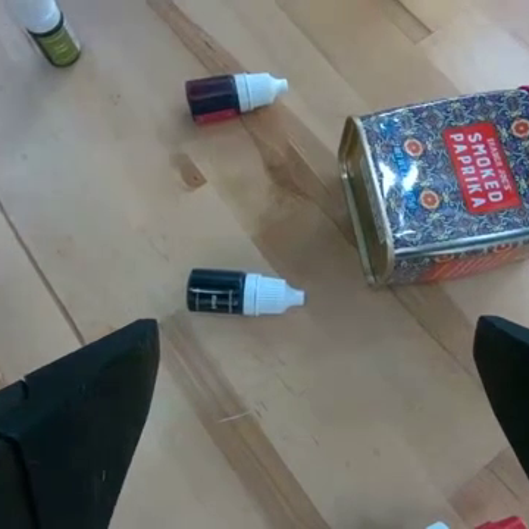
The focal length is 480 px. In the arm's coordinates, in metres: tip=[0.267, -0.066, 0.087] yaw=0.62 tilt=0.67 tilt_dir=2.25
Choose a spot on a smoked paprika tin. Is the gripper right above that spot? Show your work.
Smoked paprika tin: pixel (468, 199)
Where the gripper would land: (318, 378)
Error right in the picture ≈ 0.056 m
Error up in the picture ≈ 0.063 m
Picture right, in the arm's axes = (cos(yaw), sin(yaw)) = (cos(0.62), sin(0.62)) = (0.814, 0.581)
Picture up, in the arm's axes = (-sin(yaw), cos(yaw)) = (-0.581, 0.814)
Move = error right × picture right + error up × picture up = 0.056 × (0.814, 0.581) + 0.063 × (-0.581, 0.814) = (0.009, 0.084) m
New position = tip + move = (0.267, -0.066) + (0.009, 0.084) = (0.276, 0.018) m
Length of the move = √(0.009² + 0.084²) = 0.084 m
Lined up (within 0.02 m)? 0.084 ≥ 0.02, so no
